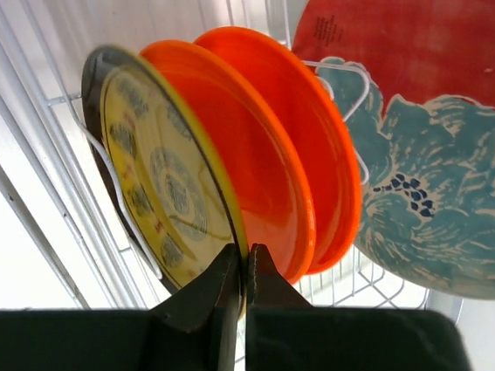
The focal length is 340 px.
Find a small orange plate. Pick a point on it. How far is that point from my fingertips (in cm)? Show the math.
Where the fingertips would meet: at (242, 251), depth ≈ 14.9 cm
Small orange plate: at (250, 140), depth ≈ 15.8 cm
Forward = object depth - fingertip depth = 15.8 - 14.9 = 0.9 cm
Right of the fingertips ≈ 0.3 cm
Down from the fingertips ≈ -5.1 cm
Distance = √(forward² + right² + down²) = √(0.9² + 0.3² + (-5.1)²) = 5.2 cm
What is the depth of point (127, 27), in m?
0.210
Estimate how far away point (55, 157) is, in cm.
22.2
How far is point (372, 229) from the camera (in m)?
0.268
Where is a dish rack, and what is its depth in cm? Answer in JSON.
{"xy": [36, 43], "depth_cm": 19.3}
